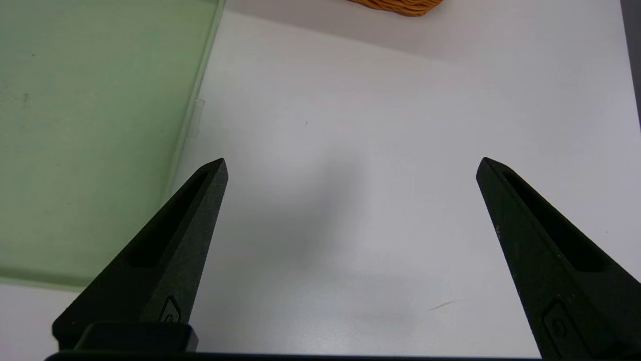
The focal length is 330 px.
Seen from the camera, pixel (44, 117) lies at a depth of 21.5cm.
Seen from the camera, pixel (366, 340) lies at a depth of 21.4cm.
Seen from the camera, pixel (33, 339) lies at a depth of 18.2cm.
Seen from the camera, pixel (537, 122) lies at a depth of 29.4cm.
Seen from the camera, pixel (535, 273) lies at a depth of 8.1cm.
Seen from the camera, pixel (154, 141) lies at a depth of 22.5cm.
